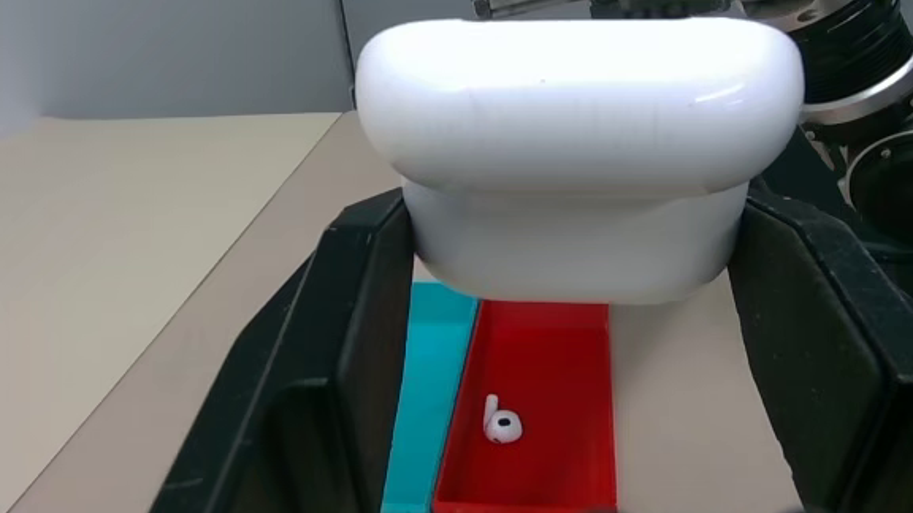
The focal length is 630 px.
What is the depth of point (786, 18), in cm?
27.4
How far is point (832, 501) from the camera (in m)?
0.07
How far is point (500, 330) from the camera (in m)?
0.35
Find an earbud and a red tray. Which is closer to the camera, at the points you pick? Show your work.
Earbud: pixel (501, 426), depth ≈ 29.5 cm
Red tray: pixel (509, 364), depth ≈ 33.2 cm
Comparison: 29.5 < 33.2
Closer to the camera: earbud
